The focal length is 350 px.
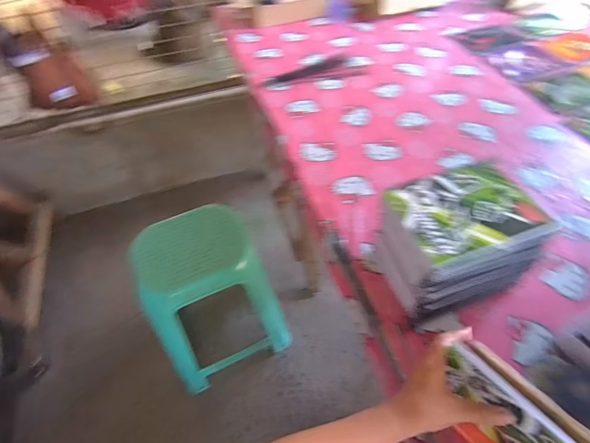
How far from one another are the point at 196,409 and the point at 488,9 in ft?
5.883

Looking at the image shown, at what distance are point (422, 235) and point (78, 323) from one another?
1.613m

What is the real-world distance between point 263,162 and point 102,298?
104.8 cm

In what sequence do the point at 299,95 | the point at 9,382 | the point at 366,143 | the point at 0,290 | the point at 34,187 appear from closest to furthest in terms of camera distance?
the point at 366,143 < the point at 299,95 < the point at 9,382 < the point at 0,290 < the point at 34,187

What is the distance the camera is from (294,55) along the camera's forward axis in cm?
113.4

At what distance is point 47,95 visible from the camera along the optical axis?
138.8cm

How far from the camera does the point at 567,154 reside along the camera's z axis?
2.702ft

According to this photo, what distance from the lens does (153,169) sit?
1.917 meters

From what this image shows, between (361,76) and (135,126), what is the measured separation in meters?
1.241

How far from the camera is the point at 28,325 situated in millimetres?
1312

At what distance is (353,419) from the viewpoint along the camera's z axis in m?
0.383

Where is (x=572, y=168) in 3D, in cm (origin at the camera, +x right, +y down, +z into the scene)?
(62.7, -12.1, 79.7)

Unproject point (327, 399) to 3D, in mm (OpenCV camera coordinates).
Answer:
(121, 652, 1292)

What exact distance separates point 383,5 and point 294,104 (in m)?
0.630

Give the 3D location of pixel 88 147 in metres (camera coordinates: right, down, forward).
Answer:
(-0.997, -0.357, 1.703)

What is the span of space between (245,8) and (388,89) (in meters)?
0.607

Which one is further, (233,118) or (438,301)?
(233,118)

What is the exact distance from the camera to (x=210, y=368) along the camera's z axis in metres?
1.348

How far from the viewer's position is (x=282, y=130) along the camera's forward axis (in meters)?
0.898

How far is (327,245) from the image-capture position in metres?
0.695

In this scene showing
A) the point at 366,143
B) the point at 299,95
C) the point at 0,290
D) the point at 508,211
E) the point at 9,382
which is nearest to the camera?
the point at 508,211

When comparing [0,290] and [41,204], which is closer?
[0,290]

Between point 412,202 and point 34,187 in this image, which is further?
point 34,187
